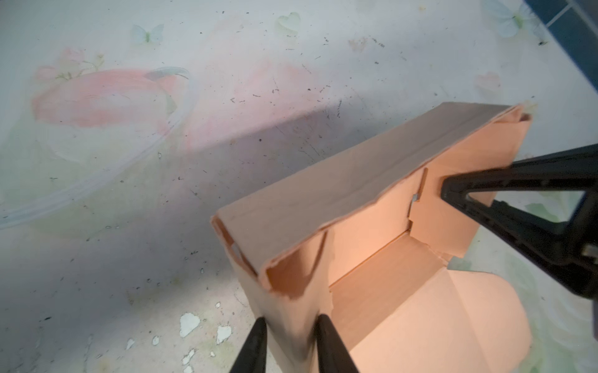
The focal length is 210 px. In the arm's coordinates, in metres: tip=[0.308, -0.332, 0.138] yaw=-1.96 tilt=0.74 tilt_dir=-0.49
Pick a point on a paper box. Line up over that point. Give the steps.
Paper box: pixel (416, 315)
Going straight down, the gripper lands at: (289, 325)
Offset right in the picture ≈ 0.106 m
Offset up in the picture ≈ -0.012 m (as if seen from straight overhead; perspective puts the point's pixel above the landing spot)
Picture right, in the arm's axes = (cos(yaw), sin(yaw)) = (cos(-1.96), sin(-1.96)) = (-0.379, -0.925)
Picture up, in the arm's axes = (-sin(yaw), cos(yaw)) = (0.925, -0.379)
Move = offset right * picture right + offset up * picture up = 0.106 * (-0.379, -0.925) + (-0.012) * (0.925, -0.379) = (-0.051, -0.094) m
New position = tip + move = (0.308, -0.332) + (-0.051, -0.094) = (0.257, -0.426) m
Distance to move = sqrt((-0.051)^2 + (-0.094)^2) = 0.107 m
Lined up before moving (within 0.02 m)? 0.107 >= 0.02, so no
